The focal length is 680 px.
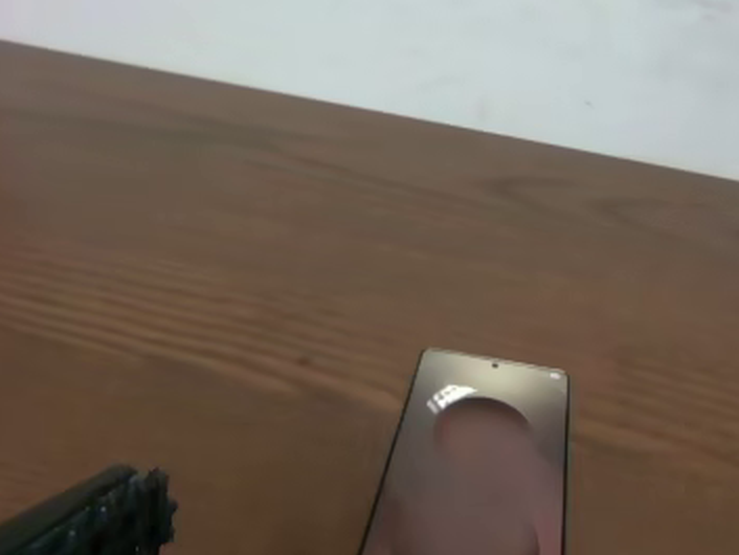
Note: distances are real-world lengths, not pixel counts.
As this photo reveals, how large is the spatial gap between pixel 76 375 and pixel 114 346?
23mm

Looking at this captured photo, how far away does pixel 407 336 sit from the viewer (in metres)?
0.37

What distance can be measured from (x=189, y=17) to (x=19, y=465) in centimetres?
44.6

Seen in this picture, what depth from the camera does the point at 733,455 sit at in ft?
1.00

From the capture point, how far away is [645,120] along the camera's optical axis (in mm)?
557

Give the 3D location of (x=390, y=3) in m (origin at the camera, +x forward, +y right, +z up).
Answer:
(0.568, 0.018, 0.229)

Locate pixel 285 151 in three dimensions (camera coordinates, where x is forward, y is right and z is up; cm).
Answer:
(54.1, -6.2, 9.7)

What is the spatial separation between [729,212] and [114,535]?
0.53m

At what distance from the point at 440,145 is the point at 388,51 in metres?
0.10

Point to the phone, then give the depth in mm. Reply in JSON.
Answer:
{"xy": [484, 455], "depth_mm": 292}

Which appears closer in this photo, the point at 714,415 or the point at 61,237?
the point at 714,415

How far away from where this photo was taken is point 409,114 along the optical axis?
61.7 cm

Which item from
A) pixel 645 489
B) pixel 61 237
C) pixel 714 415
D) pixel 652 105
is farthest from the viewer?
pixel 652 105

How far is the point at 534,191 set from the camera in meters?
0.51

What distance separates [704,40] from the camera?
0.51 m

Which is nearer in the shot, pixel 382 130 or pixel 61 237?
pixel 61 237

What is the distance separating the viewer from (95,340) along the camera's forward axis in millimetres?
356

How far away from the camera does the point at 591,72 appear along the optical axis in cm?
54.8
